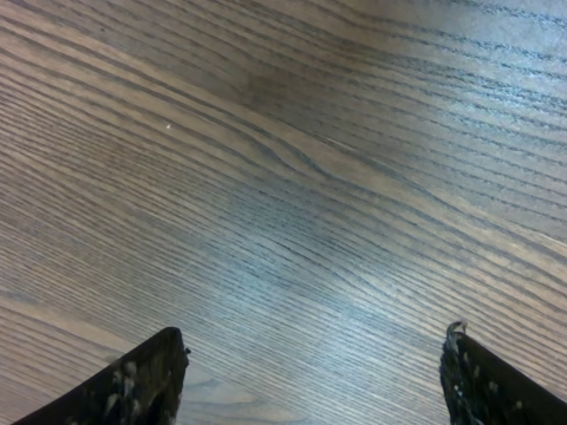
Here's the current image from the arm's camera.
What depth does the camera see the surface at <547, 121> at? Answer in a sentence. The surface at <547, 121> appears at a camera distance of 14.0 cm.
What depth does the camera see the surface at <508, 407> at? Answer in a sentence. The surface at <508, 407> appears at a camera distance of 6.1 cm.
What depth does the camera see the surface at <421, 203> at? Answer in a sentence. The surface at <421, 203> appears at a camera distance of 16.5 cm.
What depth does the camera see the surface at <535, 300> at? Answer in a sentence. The surface at <535, 300> appears at a camera distance of 16.9 cm.
